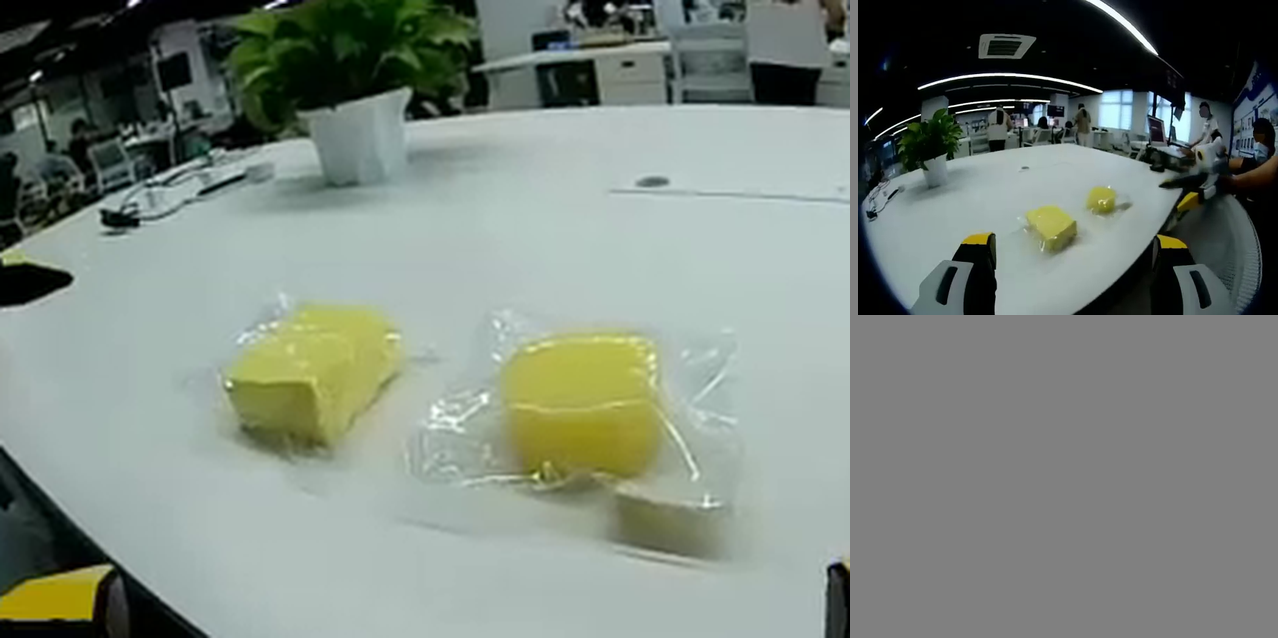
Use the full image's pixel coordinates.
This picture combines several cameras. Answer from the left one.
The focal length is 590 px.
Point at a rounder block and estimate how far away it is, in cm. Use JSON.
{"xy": [583, 404], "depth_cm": 24.3}
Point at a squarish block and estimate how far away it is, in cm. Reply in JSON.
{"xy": [314, 370], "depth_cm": 30.7}
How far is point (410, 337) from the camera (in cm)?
40.7
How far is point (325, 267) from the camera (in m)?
0.572
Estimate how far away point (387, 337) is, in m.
0.347
